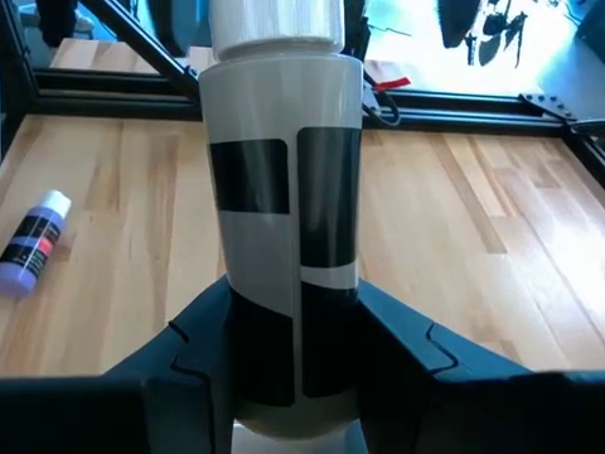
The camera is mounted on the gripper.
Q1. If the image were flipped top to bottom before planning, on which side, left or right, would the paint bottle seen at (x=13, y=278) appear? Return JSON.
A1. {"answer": "left"}

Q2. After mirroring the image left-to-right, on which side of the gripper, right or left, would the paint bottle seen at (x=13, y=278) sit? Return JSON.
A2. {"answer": "right"}

